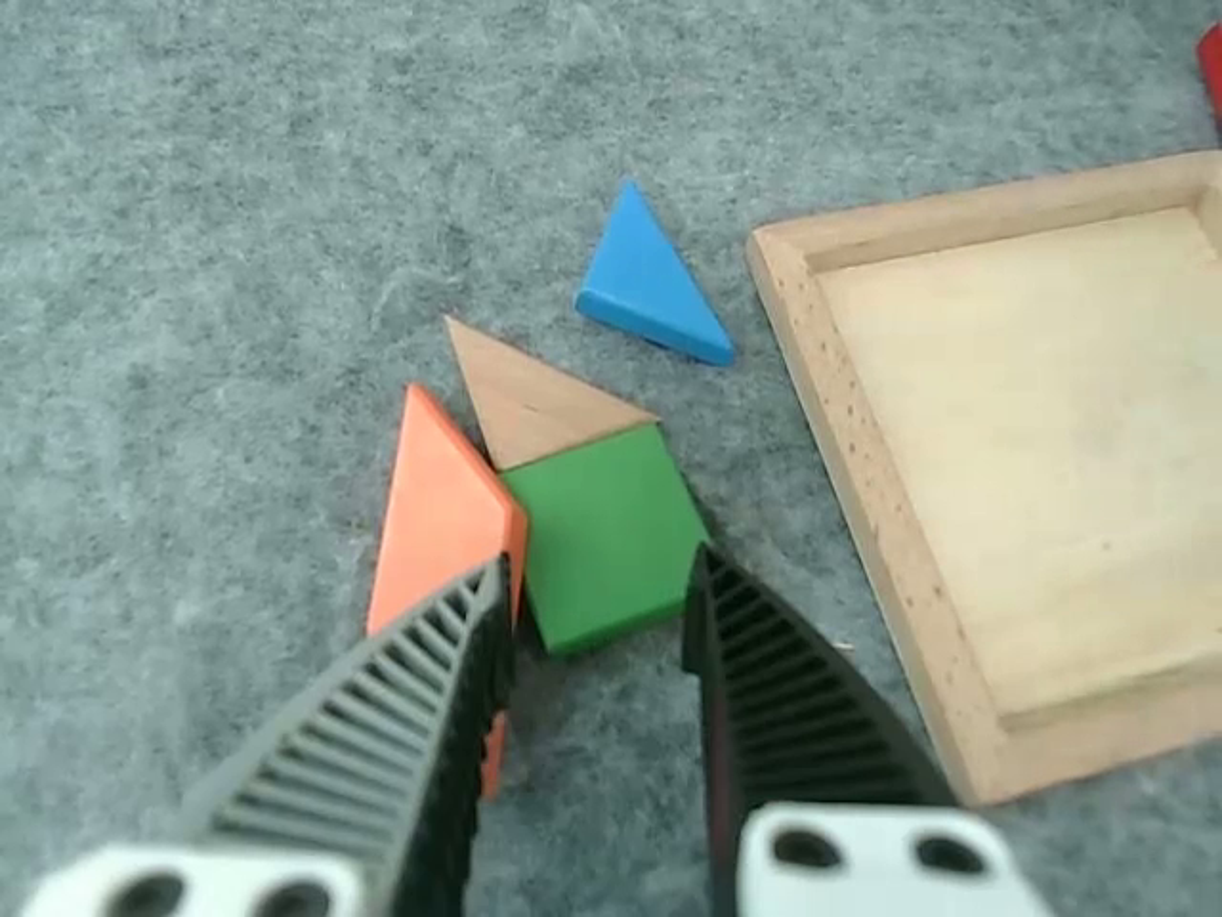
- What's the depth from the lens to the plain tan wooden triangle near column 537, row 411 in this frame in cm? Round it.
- 16 centimeters
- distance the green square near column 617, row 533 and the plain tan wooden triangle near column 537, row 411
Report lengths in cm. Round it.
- 3 centimeters
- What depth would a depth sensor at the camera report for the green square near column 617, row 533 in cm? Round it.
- 16 centimeters
